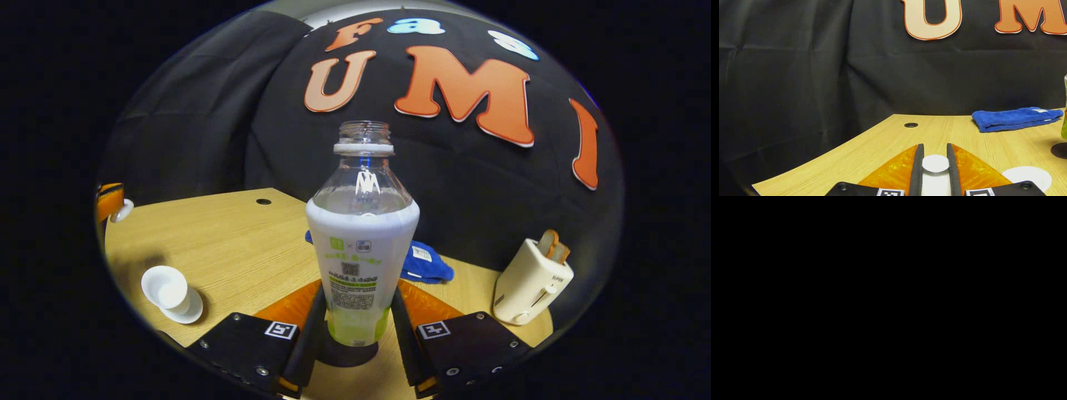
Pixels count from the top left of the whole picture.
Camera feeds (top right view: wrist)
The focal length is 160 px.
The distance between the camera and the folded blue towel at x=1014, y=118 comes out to 454 mm.
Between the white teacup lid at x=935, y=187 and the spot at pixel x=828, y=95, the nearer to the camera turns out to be the white teacup lid at x=935, y=187.
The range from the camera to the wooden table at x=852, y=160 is 396 mm.
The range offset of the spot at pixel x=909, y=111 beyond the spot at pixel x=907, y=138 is 267 mm.
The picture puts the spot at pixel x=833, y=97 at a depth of 721 mm.
